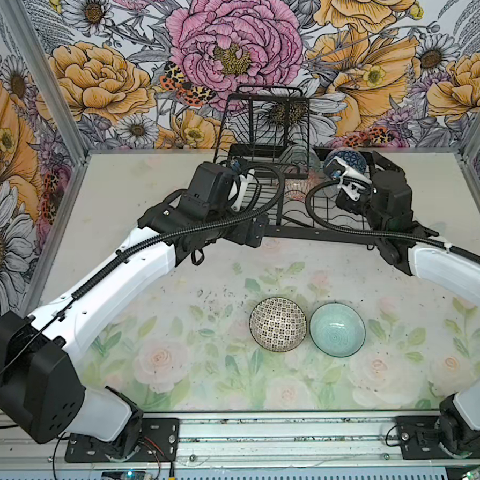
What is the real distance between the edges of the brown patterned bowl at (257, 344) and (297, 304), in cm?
12.0
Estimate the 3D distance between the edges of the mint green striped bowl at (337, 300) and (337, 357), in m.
0.114
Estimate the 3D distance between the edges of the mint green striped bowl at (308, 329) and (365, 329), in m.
0.117
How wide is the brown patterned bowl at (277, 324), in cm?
11.8
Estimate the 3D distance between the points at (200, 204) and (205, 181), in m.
0.034
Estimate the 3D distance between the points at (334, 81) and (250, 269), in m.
0.543
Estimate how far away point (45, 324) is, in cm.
43.4
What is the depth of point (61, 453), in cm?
73.5
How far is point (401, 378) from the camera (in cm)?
83.0
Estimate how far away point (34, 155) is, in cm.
103.7
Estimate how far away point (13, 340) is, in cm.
41.9
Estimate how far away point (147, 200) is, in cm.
112.4
